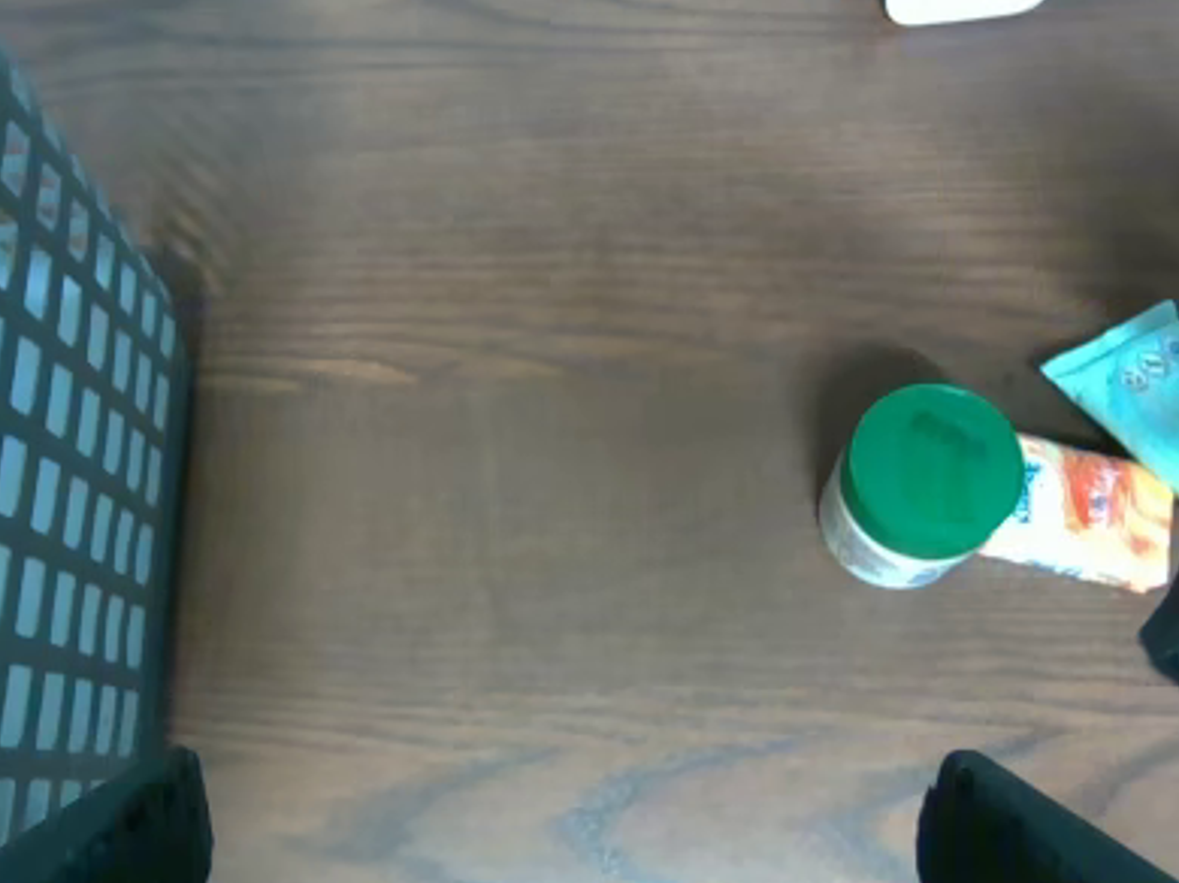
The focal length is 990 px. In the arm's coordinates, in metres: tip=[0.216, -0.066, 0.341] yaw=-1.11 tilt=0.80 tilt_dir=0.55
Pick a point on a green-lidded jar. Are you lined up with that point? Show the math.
Green-lidded jar: pixel (929, 476)
Going straight down, the gripper lands at: (618, 809)
Offset right in the picture ≈ 0.119 m
Offset up in the picture ≈ 0.118 m
Picture right, in the arm's axes = (cos(yaw), sin(yaw)) = (cos(-1.11), sin(-1.11)) = (0.445, -0.896)
Picture up, in the arm's axes = (-sin(yaw), cos(yaw)) = (0.896, 0.445)
Move = offset right × picture right + offset up × picture up = 0.119 × (0.445, -0.896) + 0.118 × (0.896, 0.445) = (0.159, -0.054) m
Goal = tip + move = (0.216, -0.066) + (0.159, -0.054) = (0.375, -0.120) m
Distance to move = √(0.159² + (-0.054)²) = 0.168 m
Lined up (within 0.02 m)? 0.168 ≥ 0.02, so no
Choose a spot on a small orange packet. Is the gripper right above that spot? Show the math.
Small orange packet: pixel (1083, 530)
Going straight down, the gripper lands at: (618, 809)
Offset right in the picture ≈ 0.207 m
Offset up in the picture ≈ 0.118 m
Picture right, in the arm's axes = (cos(yaw), sin(yaw)) = (cos(-1.11), sin(-1.11)) = (0.445, -0.896)
Picture up, in the arm's axes = (-sin(yaw), cos(yaw)) = (0.896, 0.445)
Move = offset right × picture right + offset up × picture up = 0.207 × (0.445, -0.896) + 0.118 × (0.896, 0.445) = (0.198, -0.133) m
Goal = tip + move = (0.216, -0.066) + (0.198, -0.133) = (0.414, -0.199) m
Distance to move = √(0.198² + (-0.133)²) = 0.239 m
Lined up (within 0.02 m)? 0.239 ≥ 0.02, so no
